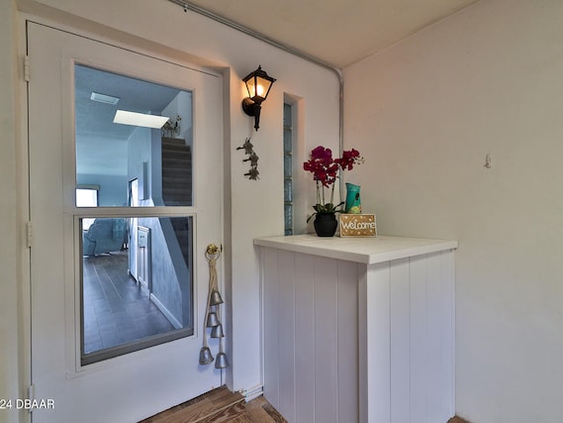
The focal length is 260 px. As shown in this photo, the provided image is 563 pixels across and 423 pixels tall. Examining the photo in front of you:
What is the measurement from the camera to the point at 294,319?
56.3 inches

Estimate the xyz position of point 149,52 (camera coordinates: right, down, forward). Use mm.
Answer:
(-726, -879, 1489)

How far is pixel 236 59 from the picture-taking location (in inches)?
65.7

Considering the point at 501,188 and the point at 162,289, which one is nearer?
the point at 501,188

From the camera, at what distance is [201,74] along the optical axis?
1.65 metres

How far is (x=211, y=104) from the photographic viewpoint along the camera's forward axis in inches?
66.0

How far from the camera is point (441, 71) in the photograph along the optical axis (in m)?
1.53

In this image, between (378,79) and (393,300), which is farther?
(378,79)

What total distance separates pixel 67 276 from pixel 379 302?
4.75 feet

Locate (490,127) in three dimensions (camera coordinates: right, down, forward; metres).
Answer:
(1.11, -0.45, 1.34)

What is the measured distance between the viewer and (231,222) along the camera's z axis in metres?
1.63

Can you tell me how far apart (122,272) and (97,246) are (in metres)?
0.20

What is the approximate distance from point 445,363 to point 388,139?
142 centimetres

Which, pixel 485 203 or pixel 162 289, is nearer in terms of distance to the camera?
pixel 485 203

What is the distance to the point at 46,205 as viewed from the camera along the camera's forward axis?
1.26 m

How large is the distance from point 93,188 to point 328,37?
1683mm

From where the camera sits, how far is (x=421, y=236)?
163cm

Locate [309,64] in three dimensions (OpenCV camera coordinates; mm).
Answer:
(218, -1124, 2002)

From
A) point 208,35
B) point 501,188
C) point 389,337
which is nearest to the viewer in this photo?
point 389,337

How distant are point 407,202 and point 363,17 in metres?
1.16

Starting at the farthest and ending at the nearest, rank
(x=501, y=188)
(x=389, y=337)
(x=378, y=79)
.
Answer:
(x=378, y=79) → (x=501, y=188) → (x=389, y=337)

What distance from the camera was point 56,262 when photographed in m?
1.28

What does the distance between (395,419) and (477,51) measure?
6.24 feet
